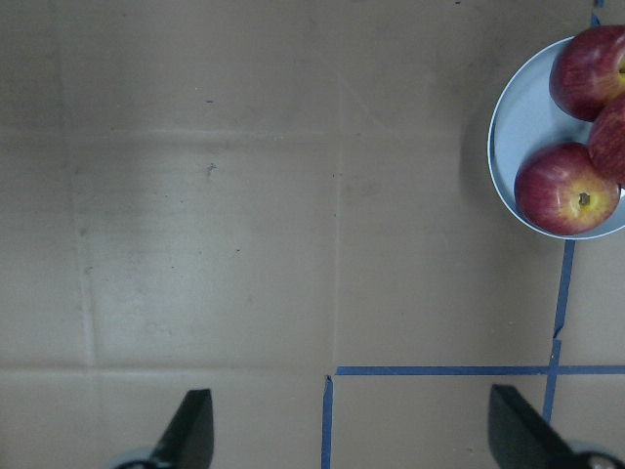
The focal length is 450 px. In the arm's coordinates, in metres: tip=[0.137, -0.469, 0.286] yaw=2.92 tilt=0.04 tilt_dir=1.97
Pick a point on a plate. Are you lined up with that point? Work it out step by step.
Plate: at (528, 122)
Where the gripper would land: (321, 254)
Error right in the picture ≈ 0.194 m
Error up in the picture ≈ 0.121 m
Picture right, in the arm's axes = (cos(yaw), sin(yaw)) = (cos(2.92), sin(2.92)) = (-0.976, 0.220)
Picture up, in the arm's axes = (-sin(yaw), cos(yaw)) = (-0.220, -0.976)
Move = error right × picture right + error up × picture up = 0.194 × (-0.976, 0.220) + 0.121 × (-0.220, -0.976) = (-0.216, -0.075) m
Goal = tip + move = (0.137, -0.469) + (-0.216, -0.075) = (-0.079, -0.544) m
Length of the move = √((-0.216)² + (-0.075)²) = 0.229 m
Lined up (within 0.02 m)? 0.229 ≥ 0.02, so no
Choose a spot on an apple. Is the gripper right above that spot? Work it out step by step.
Apple: at (562, 195)
Where the gripper would land: (321, 254)
Error right in the picture ≈ 0.196 m
Error up in the picture ≈ 0.055 m
Picture right, in the arm's axes = (cos(yaw), sin(yaw)) = (cos(2.92), sin(2.92)) = (-0.976, 0.220)
Picture up, in the arm's axes = (-sin(yaw), cos(yaw)) = (-0.220, -0.976)
Move = error right × picture right + error up × picture up = 0.196 × (-0.976, 0.220) + 0.055 × (-0.220, -0.976) = (-0.203, -0.011) m
Goal = tip + move = (0.137, -0.469) + (-0.203, -0.011) = (-0.066, -0.480) m
Length of the move = √((-0.203)² + (-0.011)²) = 0.203 m
Lined up (within 0.02 m)? 0.203 ≥ 0.02, so no
